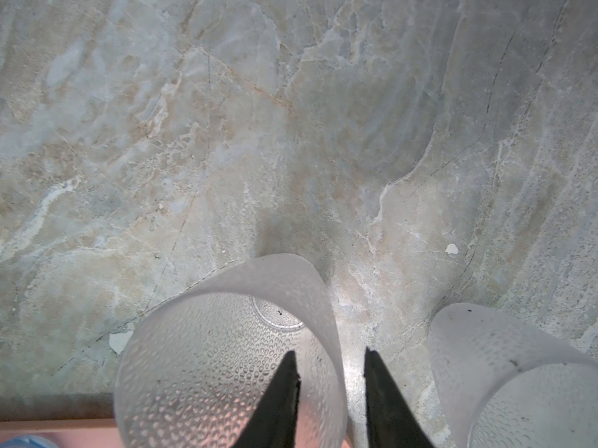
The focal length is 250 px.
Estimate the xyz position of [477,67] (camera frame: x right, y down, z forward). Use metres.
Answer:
(0.117, -0.095, 0.151)

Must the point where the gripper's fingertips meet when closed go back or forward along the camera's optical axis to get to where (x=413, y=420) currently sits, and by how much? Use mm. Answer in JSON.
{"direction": "back", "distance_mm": 34}

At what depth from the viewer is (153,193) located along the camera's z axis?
183 millimetres

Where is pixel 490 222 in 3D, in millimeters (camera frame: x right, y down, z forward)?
(133, -1, 160)

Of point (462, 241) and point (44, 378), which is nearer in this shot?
point (462, 241)

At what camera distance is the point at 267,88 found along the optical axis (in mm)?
167

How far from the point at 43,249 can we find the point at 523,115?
1.110 feet

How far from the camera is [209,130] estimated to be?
17.4 centimetres

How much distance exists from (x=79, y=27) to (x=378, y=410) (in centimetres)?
25.6

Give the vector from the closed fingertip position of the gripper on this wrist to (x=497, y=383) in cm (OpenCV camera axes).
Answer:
(6.8, 1.0, -0.3)

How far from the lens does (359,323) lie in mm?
178

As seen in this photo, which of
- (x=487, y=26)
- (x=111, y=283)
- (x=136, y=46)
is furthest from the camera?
(x=111, y=283)

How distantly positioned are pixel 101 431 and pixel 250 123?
0.235 m

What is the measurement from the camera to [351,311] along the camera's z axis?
177 mm

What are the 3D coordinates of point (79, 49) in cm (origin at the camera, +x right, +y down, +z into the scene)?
(-14.0, -10.5, 17.8)

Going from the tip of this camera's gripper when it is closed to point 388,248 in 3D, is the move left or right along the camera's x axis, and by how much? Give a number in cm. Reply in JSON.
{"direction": "right", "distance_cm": 5.2}

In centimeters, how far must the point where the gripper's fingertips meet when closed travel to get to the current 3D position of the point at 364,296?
8.8

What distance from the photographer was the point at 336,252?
0.174 metres

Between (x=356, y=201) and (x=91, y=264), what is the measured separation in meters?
0.191

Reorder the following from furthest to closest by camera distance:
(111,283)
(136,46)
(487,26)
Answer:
(111,283) > (136,46) > (487,26)

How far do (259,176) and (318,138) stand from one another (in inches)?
1.82

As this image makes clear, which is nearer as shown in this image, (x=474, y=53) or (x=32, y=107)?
(x=474, y=53)

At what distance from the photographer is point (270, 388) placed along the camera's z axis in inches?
3.02

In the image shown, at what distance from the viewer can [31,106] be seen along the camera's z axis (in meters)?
0.185

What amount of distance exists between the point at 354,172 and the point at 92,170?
0.177m

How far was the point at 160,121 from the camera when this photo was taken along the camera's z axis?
0.177 m

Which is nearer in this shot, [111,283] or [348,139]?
[348,139]
